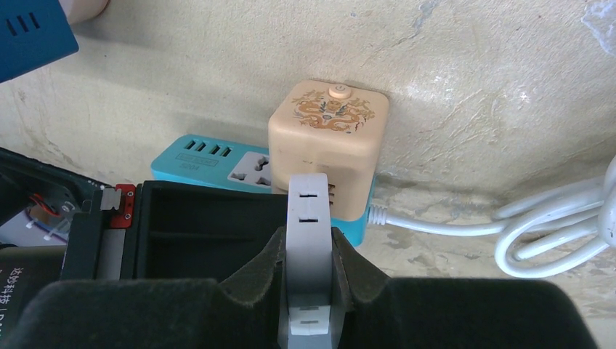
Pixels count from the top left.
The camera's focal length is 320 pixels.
Question: I want to know how far point (79, 182) is from the camera. Answer in centimeters. Round it. Say it as you would aloud.
Answer: Thirty-six centimetres.

Question: Which of point (455, 257) and point (503, 130) is at the front, depth-wise?
Answer: Point (503, 130).

Question: Estimate depth: point (28, 262). Answer in centimeters. Round it. Say it as you would aloud.
Answer: Twelve centimetres.

Question: So how far away from us is point (2, 89) in this picture? Answer in centimeters. Round it. Say it as you would aloud.
Answer: Twenty-nine centimetres.

Question: is point (127, 217) more distant from the lens than point (346, 56)
Answer: No.

